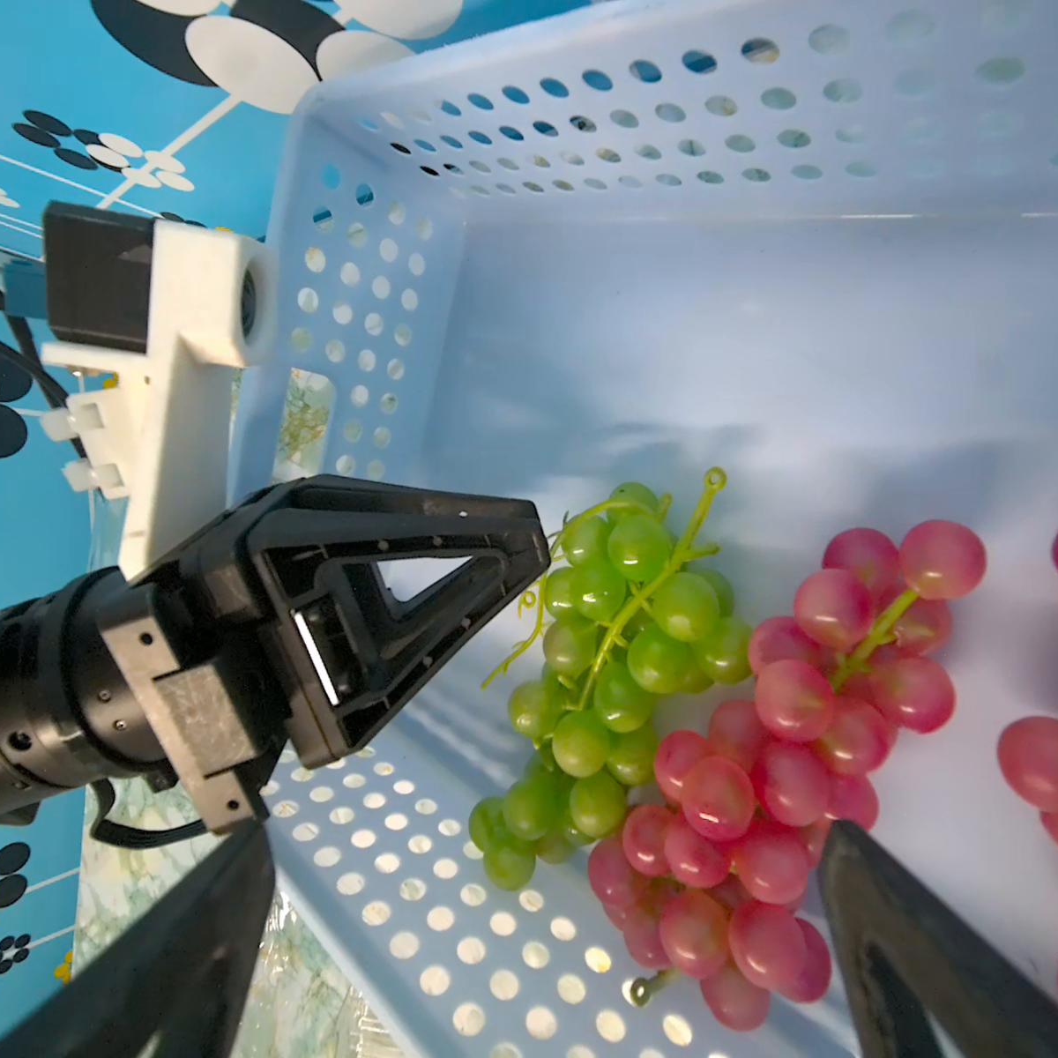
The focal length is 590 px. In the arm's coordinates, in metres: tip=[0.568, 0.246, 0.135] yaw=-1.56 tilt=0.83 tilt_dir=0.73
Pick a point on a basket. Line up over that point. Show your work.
Basket: pixel (912, 258)
Where the gripper would land: (696, 757)
Offset right in the image ≈ 0.053 m
Offset up in the image ≈ 0.126 m
Image right, in the arm's axes = (cos(yaw), sin(yaw)) = (cos(-1.56), sin(-1.56)) = (0.011, -1.000)
Image up, in the arm's axes = (-sin(yaw), cos(yaw)) = (1.000, 0.011)
Move = offset right × image right + offset up × image up = 0.053 × (0.011, -1.000) + 0.126 × (1.000, 0.011) = (0.127, -0.052) m
Target = tip + move = (0.568, 0.246) + (0.127, -0.052) = (0.695, 0.194) m
Distance to move = √(0.127² + (-0.052)²) = 0.137 m
Lined up to begin with (within 0.02 m)? 0.137 ≥ 0.02, so no
